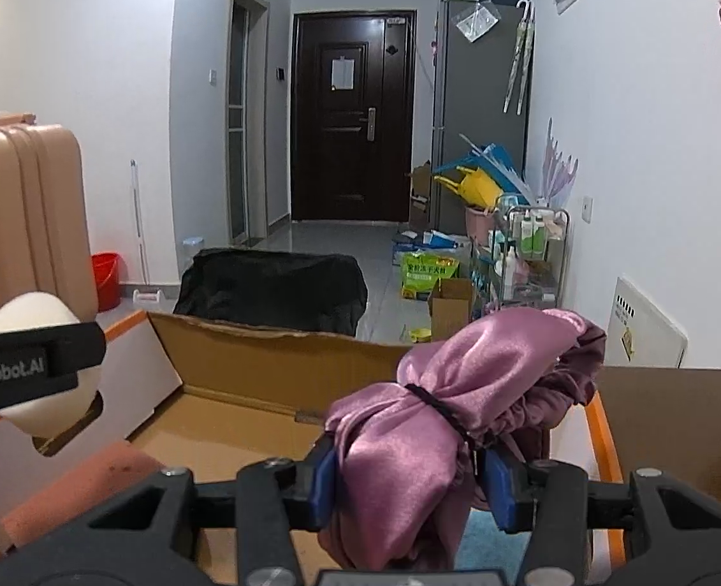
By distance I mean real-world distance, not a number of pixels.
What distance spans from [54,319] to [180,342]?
0.610 feet

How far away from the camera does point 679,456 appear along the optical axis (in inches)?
10.61

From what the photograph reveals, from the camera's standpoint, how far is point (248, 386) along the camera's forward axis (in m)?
0.344

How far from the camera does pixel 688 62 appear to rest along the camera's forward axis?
30.37 inches

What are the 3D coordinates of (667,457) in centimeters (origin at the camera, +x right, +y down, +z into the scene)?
(21.5, 11.4, 27.0)

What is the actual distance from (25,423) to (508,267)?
1781mm

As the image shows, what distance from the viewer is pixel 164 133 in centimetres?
237.3

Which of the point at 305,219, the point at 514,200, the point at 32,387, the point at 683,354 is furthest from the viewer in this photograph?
the point at 305,219

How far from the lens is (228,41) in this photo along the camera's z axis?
291.9cm

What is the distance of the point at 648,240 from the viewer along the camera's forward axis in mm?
1033

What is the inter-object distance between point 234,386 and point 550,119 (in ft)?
7.068

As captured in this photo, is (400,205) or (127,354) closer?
(127,354)

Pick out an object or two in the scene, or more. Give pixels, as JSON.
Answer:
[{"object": "dark band", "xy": [444, 412]}]

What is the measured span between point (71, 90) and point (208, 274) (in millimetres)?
2179

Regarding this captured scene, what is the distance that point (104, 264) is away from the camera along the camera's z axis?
2603mm

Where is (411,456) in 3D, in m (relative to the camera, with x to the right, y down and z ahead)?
(0.012, 0.039, 0.107)

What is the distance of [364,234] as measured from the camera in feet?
13.831

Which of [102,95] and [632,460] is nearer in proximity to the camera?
[632,460]
